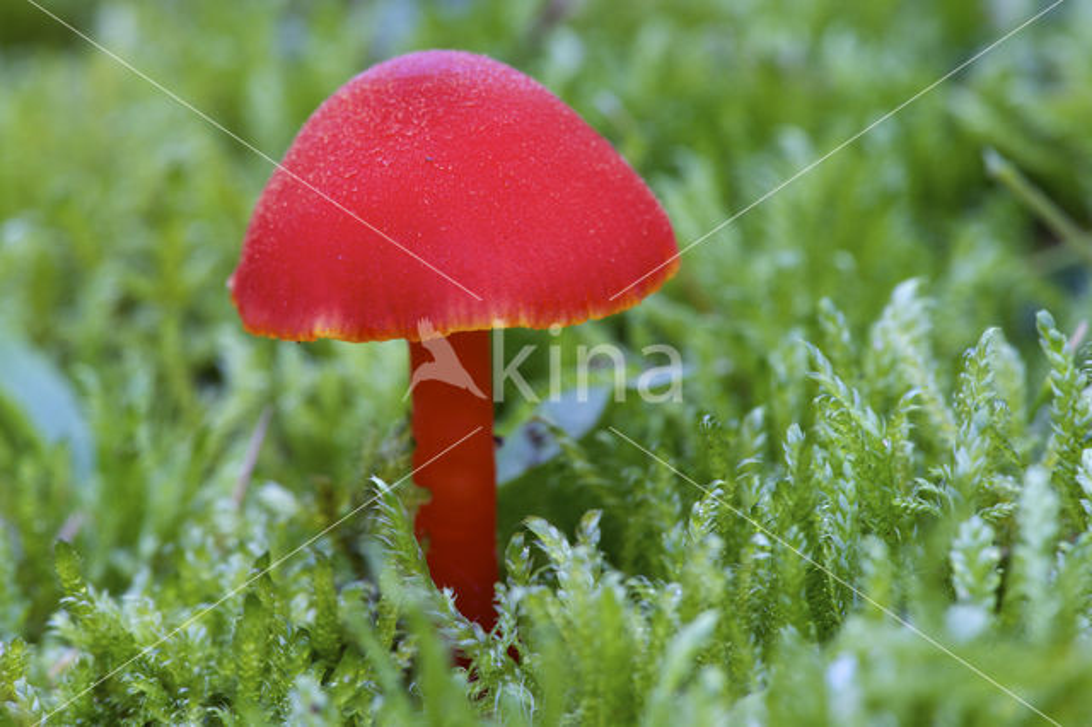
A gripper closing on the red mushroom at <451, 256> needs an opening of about 2.6 cm.
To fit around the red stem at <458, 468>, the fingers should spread 0.5 cm.
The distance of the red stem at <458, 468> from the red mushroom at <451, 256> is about 1.7 cm.
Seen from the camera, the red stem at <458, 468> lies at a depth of 8.8 cm.
